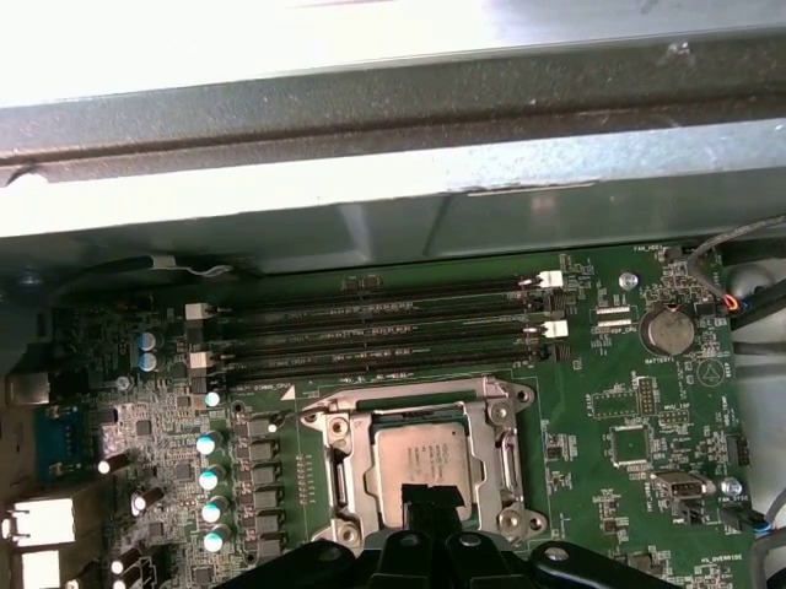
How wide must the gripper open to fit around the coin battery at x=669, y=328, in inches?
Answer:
0.9 in
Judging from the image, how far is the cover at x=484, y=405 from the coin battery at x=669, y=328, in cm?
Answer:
8.8 cm
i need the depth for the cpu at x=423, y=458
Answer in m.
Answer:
0.205 m
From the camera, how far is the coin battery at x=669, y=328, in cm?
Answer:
21.0 cm
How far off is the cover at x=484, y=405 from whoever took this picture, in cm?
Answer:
20.7 cm
